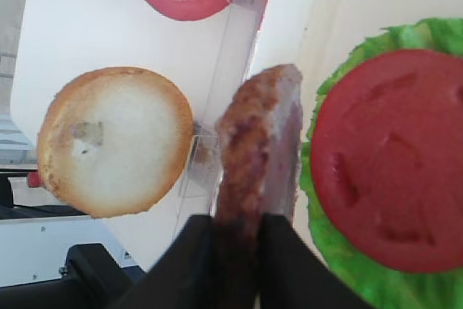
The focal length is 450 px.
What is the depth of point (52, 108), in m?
0.246
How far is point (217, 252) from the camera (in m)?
0.113
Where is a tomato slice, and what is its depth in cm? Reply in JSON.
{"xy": [422, 157], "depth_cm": 16.1}
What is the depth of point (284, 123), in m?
0.120
